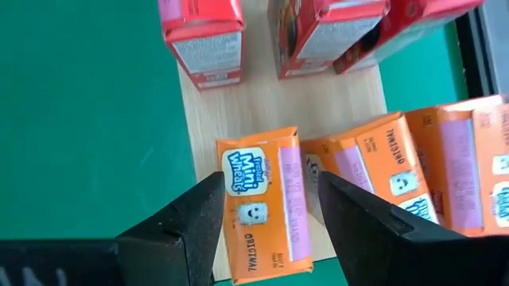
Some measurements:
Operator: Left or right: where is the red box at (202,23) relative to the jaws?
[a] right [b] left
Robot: b
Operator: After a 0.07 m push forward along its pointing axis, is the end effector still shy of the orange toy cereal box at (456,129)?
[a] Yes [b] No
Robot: b
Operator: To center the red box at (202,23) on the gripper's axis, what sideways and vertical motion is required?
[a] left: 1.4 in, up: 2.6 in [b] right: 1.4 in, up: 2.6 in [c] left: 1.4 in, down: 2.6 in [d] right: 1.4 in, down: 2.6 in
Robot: a
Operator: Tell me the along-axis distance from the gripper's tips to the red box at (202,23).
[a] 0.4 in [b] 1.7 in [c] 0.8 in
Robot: b
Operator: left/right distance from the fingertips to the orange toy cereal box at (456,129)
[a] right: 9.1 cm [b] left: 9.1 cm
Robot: a
